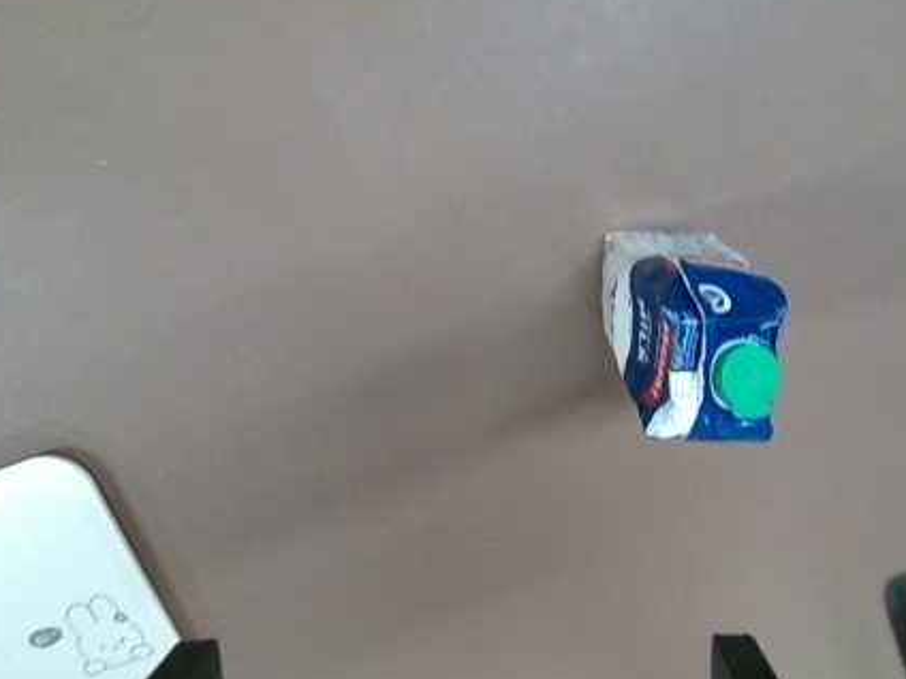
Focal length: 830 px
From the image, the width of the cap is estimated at 33 mm.
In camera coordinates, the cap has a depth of 383 mm.
